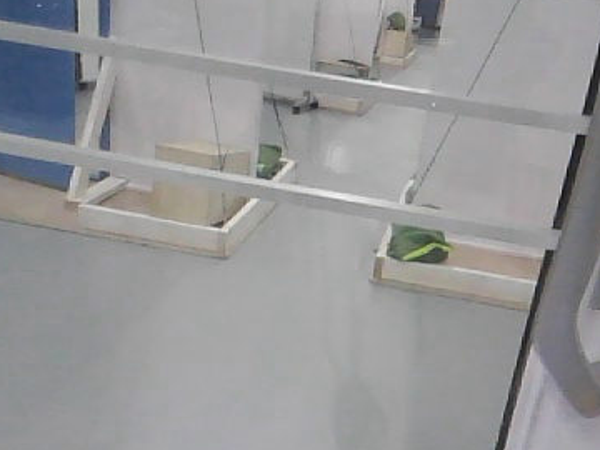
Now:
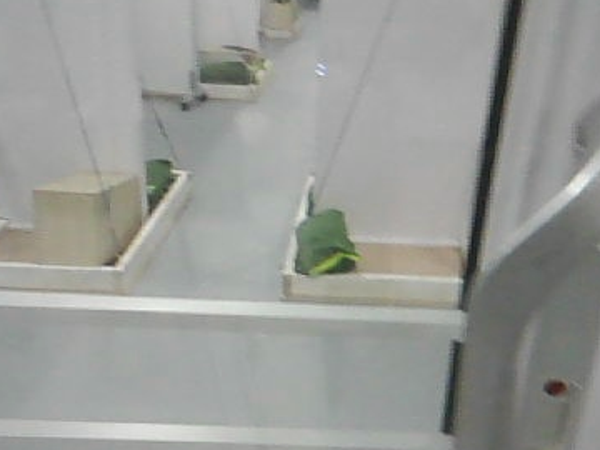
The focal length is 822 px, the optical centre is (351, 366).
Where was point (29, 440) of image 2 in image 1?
[236, 87]
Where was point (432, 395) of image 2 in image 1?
[579, 76]
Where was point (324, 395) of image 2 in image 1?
[486, 66]
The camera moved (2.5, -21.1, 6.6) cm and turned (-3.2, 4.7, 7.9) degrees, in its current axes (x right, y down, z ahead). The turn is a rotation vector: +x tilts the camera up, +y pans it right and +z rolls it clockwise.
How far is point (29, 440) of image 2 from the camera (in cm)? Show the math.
Same point in image 1: (236, 87)
Lens distortion: small
Corrected for the turn = (236, 87) rotated by (3.2, -4.7, -7.9) degrees = (121, 54)
Disparity in y = 54 - 440 = -386 px
Pixels from centre = 54 - 366 = -312 px
Depth = (focal length * move down - pixels from centre * move ahead) / disparity = (822 * (-21.1) - (-312) * 6.6) / (-386) = (-17344.2 - (-2059.2)) / (-386) = -15285 / (-386) = 39.6 cm
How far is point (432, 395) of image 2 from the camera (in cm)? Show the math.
Same point in image 1: (579, 76)
Lens distortion: small
Corrected for the turn = (579, 76) rotated by (3.2, -4.7, -7.9) degrees = (467, 5)
Disparity in y = 5 - 395 = -390 px
Pixels from centre = 5 - 366 = -361 px
Depth = (focal length * move down - pixels from centre * move ahead) / disparity = (822 * (-21.1) - (-361) * 6.6) / (-390) = (-17344.2 - (-2382.6)) / (-390) = -14961.6 / (-390) = 38.4 cm
